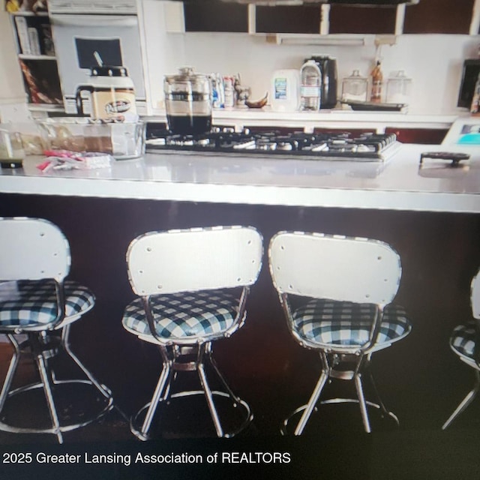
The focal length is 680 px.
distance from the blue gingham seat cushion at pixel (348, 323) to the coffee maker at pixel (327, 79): 7.4 feet
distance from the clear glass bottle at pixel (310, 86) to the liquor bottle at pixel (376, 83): 1.4 feet
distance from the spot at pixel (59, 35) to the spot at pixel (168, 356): 8.0 feet
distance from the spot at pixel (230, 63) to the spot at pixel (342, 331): 8.5 feet
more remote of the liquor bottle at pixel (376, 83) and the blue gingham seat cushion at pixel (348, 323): The liquor bottle
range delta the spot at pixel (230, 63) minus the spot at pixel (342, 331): 7.0 feet
